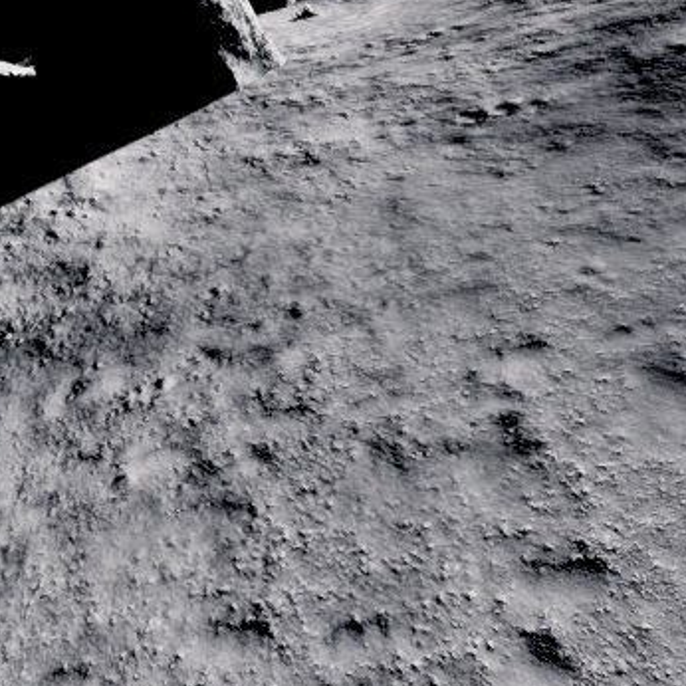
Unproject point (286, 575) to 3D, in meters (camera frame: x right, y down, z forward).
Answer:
(-0.72, 3.10, 8.26)

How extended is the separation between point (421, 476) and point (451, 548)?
134 centimetres

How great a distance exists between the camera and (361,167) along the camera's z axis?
746 inches

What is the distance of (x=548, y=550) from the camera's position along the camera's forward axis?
6.93m

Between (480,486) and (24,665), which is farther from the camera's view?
(24,665)

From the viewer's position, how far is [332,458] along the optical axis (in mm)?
9774

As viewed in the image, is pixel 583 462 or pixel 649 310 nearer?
pixel 583 462

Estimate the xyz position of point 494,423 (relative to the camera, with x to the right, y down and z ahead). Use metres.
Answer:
(2.21, 1.17, 8.91)

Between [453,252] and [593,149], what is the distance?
423cm

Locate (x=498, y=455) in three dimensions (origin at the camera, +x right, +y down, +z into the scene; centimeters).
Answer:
(214, 154, 839)

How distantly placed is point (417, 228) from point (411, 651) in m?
10.0

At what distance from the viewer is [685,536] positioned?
6352 millimetres

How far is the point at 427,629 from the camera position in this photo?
6795 mm

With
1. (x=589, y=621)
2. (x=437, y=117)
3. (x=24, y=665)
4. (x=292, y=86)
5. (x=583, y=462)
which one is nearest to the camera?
(x=589, y=621)

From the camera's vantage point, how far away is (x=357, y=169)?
1893cm

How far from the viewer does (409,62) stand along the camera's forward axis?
84.3ft

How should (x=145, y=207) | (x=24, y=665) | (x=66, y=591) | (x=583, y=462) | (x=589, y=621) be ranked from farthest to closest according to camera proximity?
(x=145, y=207), (x=66, y=591), (x=24, y=665), (x=583, y=462), (x=589, y=621)

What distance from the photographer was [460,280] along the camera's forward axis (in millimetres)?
12285

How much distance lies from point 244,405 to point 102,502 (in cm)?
290

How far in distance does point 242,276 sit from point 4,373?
20.7 feet

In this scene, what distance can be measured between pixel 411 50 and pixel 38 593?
80.3 feet

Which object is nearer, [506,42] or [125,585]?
[125,585]

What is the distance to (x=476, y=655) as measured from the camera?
20.7 feet
